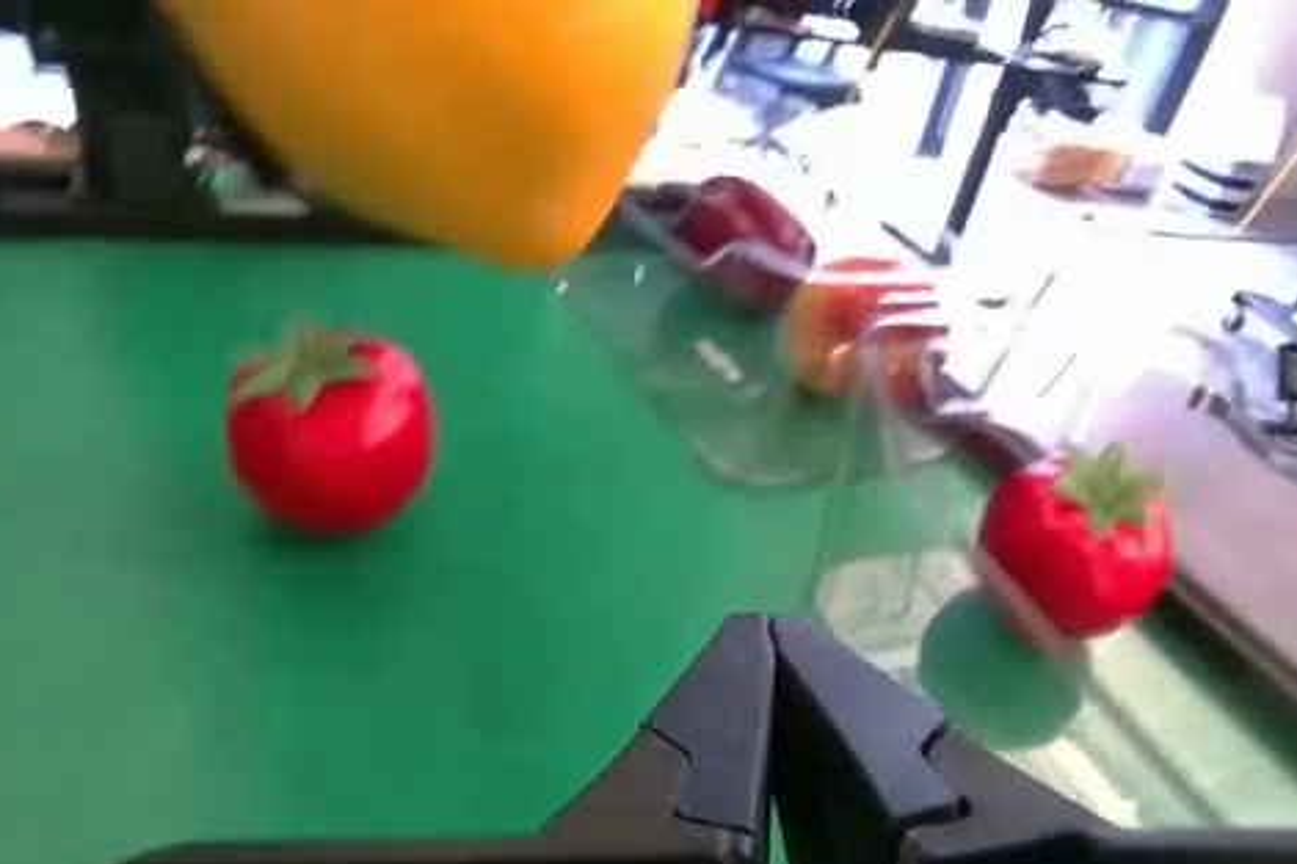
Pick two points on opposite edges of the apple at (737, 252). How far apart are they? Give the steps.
Physical size ~ 5.9 cm
Opposite edges: (714, 287), (774, 198)
Size in the image = sqrt((774 - 714)**2 + (287 - 198)**2) = 107 px
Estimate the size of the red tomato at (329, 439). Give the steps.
Physical size ~ 6.7 cm
Opposite edges: (329, 329), (329, 534)
Size in the image = 534 - 329 = 205 px
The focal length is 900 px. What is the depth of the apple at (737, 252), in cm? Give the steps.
Distance from the camera = focal length * physical size / size in the image = 900 * 5.9 / 107 = 49.6 cm
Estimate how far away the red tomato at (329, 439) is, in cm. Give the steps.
Distance from the camera = focal length * physical size / size in the image = 900 * 6.7 / 205 = 29.4 cm
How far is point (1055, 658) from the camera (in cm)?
34.2
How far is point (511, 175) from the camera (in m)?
0.09
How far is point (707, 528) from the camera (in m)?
0.36
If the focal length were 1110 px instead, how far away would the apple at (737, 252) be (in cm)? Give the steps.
Distance from the camera = focal length * physical size / size in the image = 1110 * 5.9 / 107 = 61.2 cm
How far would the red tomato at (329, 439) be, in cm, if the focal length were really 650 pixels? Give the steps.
Distance from the camera = focal length * physical size / size in the image = 650 * 6.7 / 205 = 21.2 cm
